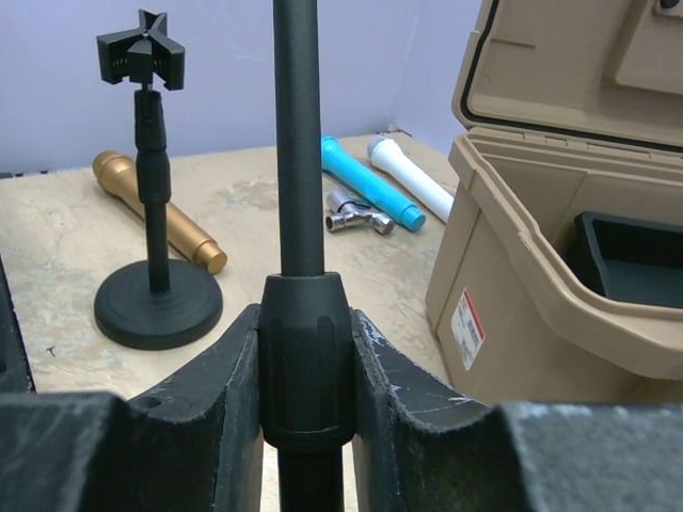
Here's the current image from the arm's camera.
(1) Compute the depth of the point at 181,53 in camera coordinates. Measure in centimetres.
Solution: 27.8cm
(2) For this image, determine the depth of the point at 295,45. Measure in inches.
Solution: 4.5in
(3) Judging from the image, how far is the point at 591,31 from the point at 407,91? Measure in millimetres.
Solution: 550mm
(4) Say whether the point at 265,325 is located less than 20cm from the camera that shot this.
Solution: yes
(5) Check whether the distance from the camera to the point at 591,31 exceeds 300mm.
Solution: yes
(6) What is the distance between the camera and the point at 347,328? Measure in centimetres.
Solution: 11.4cm
